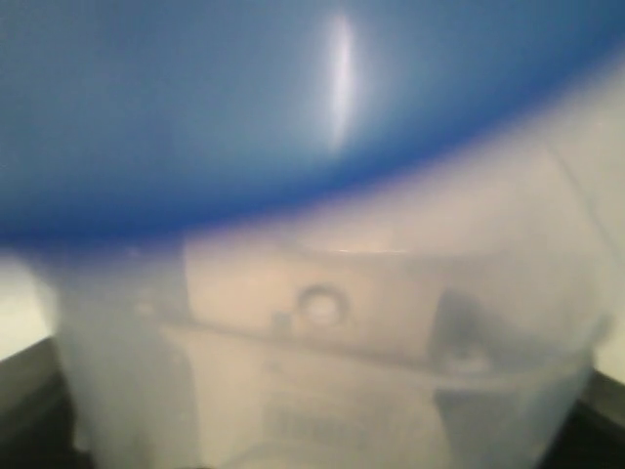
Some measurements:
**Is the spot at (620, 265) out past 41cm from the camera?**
Nope

